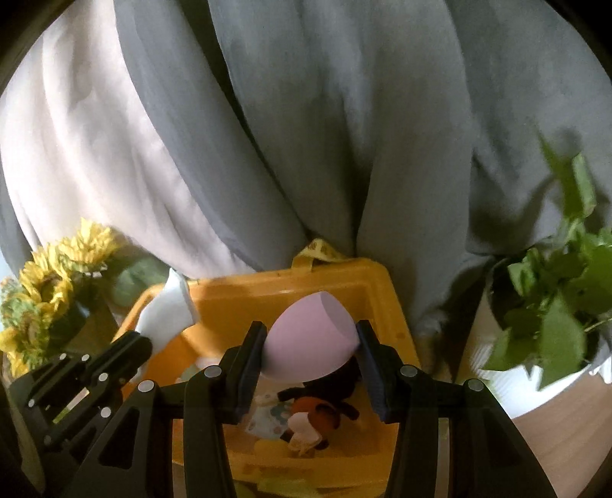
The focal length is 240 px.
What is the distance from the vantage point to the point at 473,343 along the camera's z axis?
0.531 ft

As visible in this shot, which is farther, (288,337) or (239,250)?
(239,250)

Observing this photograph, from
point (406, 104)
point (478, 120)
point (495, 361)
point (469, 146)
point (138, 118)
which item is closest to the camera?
point (495, 361)

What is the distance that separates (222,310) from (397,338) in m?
0.19

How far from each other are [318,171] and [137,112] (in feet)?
0.87

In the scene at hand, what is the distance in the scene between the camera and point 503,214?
0.20 metres

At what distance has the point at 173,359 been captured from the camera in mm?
259

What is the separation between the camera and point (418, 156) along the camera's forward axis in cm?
13.4

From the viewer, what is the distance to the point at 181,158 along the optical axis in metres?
0.18

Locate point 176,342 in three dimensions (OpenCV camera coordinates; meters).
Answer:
(-0.182, 0.108, 0.273)

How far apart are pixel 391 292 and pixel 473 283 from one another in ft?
0.60

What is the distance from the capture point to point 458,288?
0.28 meters

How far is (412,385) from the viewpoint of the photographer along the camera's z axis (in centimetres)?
6.7

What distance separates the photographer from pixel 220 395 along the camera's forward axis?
0.231 feet

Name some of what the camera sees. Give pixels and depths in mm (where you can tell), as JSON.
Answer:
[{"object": "white pot", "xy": [524, 394]}, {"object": "pink egg-shaped sponge", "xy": [312, 344], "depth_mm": 97}]

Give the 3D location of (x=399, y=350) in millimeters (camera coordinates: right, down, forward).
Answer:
(60, 58, 143)

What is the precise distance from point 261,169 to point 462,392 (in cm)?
20.2

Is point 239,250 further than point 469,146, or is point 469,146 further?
point 239,250
